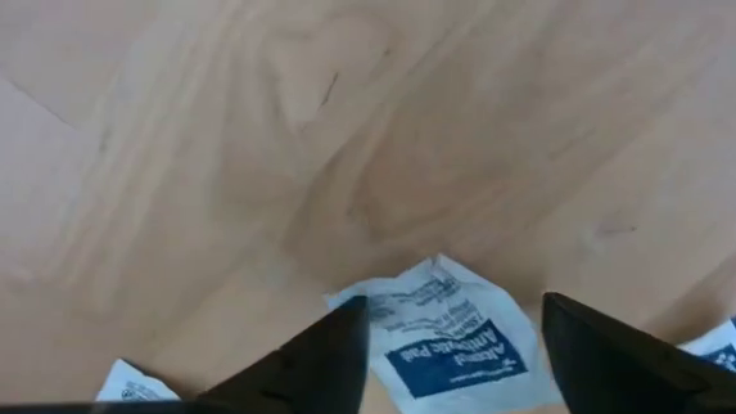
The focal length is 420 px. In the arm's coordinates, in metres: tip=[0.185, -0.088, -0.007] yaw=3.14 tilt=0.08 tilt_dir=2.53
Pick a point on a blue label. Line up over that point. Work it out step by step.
Blue label: pixel (442, 341)
Spot straight below the gripper: (453, 308)
Error right in the picture: about -0.003 m
Error up in the picture: about -0.009 m
Picture right, in the arm's axes = (cos(yaw), sin(yaw)) = (cos(3.14), sin(3.14)) = (-1.000, 0.002)
Picture up, in the arm's axes = (-sin(yaw), cos(yaw)) = (-0.002, -1.000)
Move = error right * picture right + error up * picture up = -0.003 * (-1.000, 0.002) + (-0.009) * (-0.002, -1.000) = (0.003, 0.009) m
Target = tip + move = (0.185, -0.088) + (0.003, 0.009) = (0.188, -0.079) m
Length of the move = sqrt(0.003^2 + 0.009^2) = 0.009 m
Lined up to begin with (within 0.02 m)? 0.009 < 0.02, so yes
